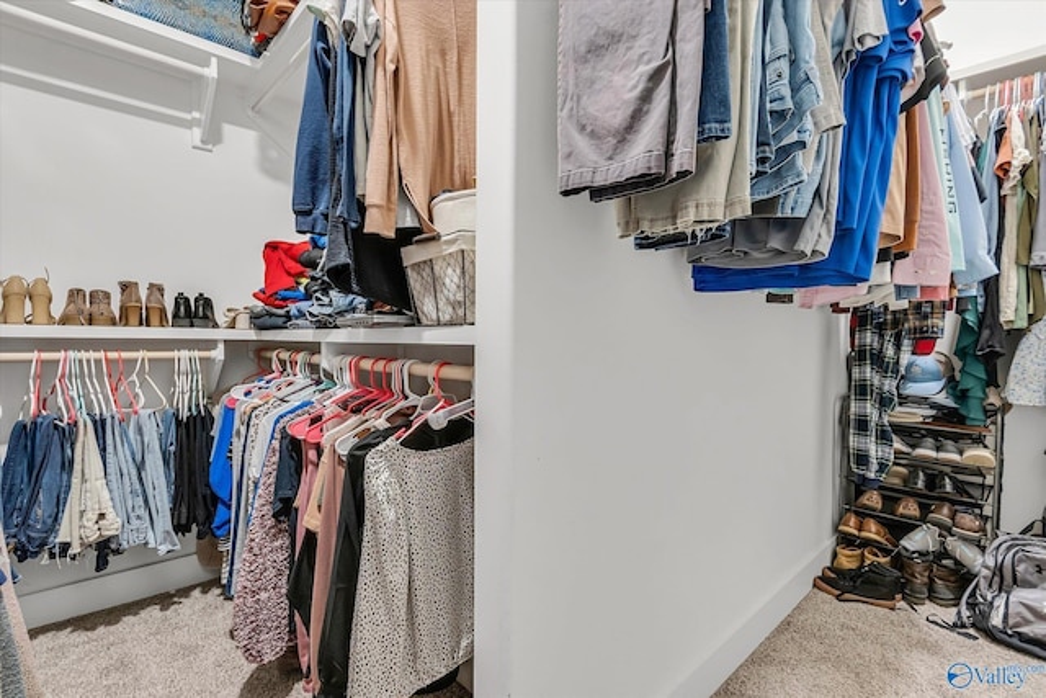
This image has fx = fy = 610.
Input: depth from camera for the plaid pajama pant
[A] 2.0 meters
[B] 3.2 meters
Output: [A] 2.0 meters
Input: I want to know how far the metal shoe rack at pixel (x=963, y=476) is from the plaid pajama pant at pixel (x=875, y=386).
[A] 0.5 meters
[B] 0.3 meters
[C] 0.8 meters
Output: [A] 0.5 meters
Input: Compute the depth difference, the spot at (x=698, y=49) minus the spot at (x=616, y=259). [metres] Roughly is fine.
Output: -0.3 meters.
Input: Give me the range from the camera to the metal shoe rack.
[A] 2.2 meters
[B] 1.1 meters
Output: [A] 2.2 meters
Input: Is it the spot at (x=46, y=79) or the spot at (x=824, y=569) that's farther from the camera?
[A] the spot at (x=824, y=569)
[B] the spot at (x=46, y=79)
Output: [A] the spot at (x=824, y=569)
